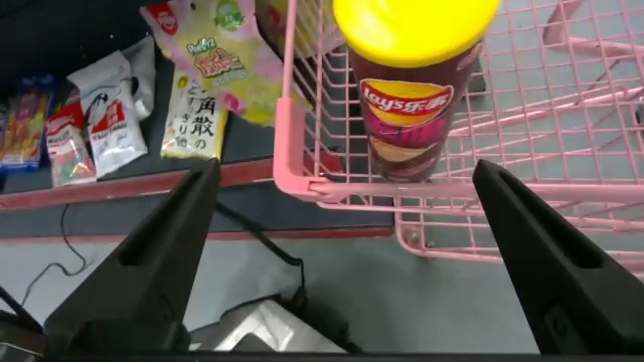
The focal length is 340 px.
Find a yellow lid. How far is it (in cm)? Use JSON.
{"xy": [406, 33], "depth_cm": 14.4}
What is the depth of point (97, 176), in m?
0.674
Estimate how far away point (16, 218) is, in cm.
145.1
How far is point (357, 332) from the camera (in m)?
0.937
